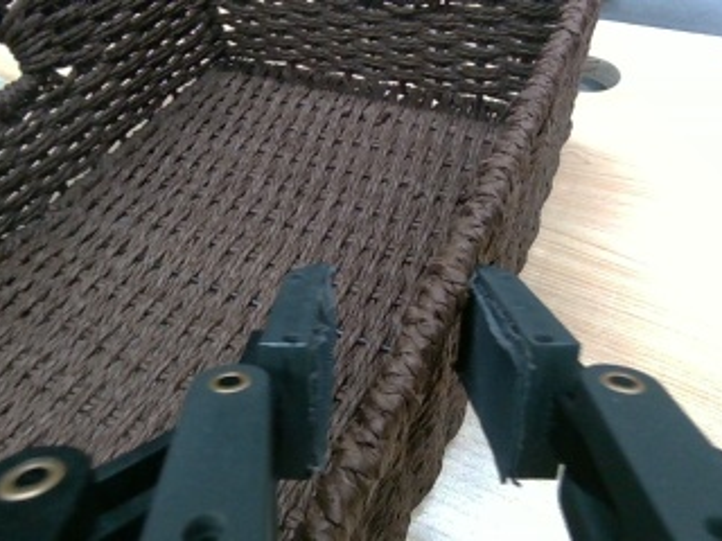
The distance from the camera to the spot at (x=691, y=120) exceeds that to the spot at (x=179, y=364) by one hundred two millimetres.
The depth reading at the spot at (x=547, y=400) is seventy-two millimetres.
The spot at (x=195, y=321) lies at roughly two hundred twenty millimetres from the camera.
